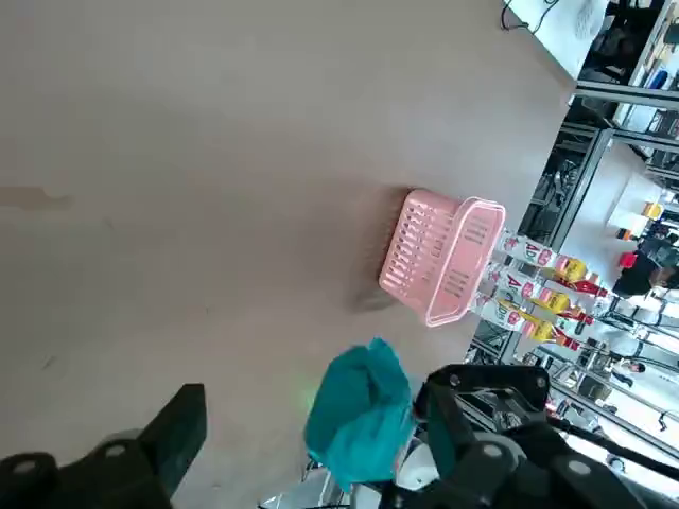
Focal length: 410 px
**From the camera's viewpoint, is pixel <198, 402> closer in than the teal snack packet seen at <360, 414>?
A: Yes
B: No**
A: Yes

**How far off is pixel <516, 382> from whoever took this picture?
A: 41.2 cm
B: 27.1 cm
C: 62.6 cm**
B: 27.1 cm

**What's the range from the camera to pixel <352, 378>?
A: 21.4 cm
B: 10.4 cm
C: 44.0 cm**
A: 21.4 cm

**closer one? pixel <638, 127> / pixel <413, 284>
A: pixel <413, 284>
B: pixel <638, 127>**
A: pixel <413, 284>

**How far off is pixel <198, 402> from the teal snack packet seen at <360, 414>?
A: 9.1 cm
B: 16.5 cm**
A: 9.1 cm

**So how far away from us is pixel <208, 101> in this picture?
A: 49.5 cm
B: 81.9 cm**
A: 49.5 cm

